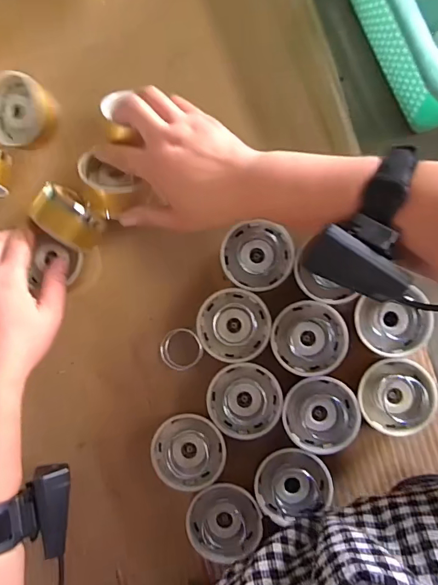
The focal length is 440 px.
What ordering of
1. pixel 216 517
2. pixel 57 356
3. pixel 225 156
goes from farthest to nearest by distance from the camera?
pixel 57 356
pixel 216 517
pixel 225 156

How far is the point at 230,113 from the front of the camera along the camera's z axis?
0.46 meters

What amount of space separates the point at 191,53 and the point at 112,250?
0.23m

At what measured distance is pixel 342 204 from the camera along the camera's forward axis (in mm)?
324

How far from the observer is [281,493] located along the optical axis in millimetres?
389

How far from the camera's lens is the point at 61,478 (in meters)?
0.37

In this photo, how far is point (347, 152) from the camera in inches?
17.65

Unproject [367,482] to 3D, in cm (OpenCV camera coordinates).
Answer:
(14.0, 18.0, 41.5)

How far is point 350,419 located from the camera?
39.9 centimetres

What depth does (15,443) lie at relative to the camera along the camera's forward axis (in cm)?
35.0

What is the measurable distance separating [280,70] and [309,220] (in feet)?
0.70

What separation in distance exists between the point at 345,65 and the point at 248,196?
0.22m

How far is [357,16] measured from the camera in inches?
18.03

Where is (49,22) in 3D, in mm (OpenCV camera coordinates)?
(-180, -286, 464)

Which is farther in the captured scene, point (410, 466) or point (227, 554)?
point (410, 466)

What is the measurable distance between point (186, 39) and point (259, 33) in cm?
7.6

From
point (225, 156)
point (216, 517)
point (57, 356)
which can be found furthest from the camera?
point (57, 356)

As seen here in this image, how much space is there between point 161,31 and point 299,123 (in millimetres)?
177

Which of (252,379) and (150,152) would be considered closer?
(150,152)

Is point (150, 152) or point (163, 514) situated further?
point (163, 514)

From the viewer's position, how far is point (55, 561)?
0.36 m

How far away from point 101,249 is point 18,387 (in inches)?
6.31

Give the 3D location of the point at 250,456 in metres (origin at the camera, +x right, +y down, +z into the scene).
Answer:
(0.029, 0.151, 0.398)
